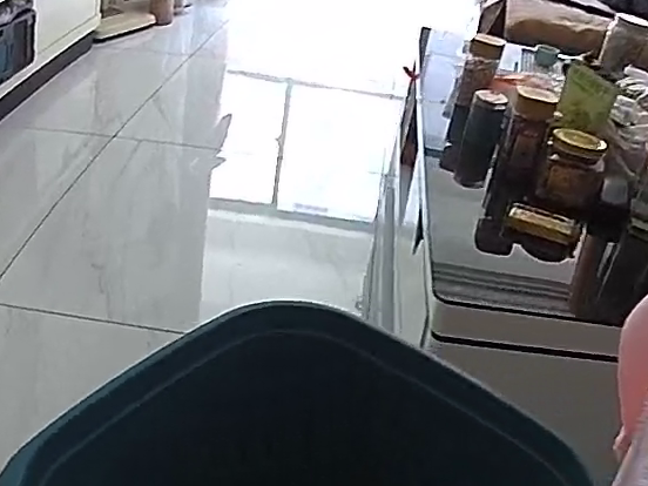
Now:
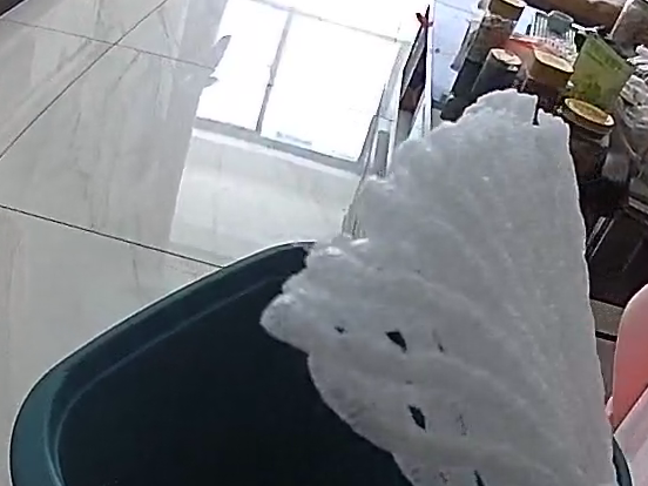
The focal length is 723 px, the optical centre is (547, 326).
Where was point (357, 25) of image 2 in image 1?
[356, 87]
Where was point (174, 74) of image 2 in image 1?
[180, 159]
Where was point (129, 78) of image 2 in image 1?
[132, 168]
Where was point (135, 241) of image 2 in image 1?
[157, 327]
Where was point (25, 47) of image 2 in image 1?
[26, 150]
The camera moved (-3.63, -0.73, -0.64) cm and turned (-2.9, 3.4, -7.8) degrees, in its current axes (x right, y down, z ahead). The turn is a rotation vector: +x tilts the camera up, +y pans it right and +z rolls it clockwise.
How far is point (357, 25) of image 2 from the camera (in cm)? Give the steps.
In image 1: (356, 87)
Lens distortion: too large to triangulate
Depth: about 235.6 cm
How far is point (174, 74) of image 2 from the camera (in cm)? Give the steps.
In image 1: (180, 159)
Lens distortion: too large to triangulate
Depth: about 162.2 cm
